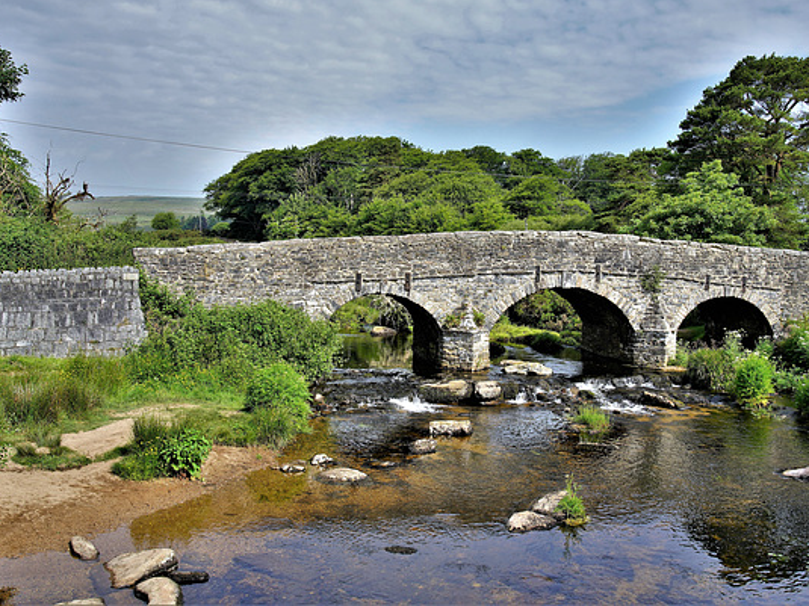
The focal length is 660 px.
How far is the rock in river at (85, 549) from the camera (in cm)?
730.9
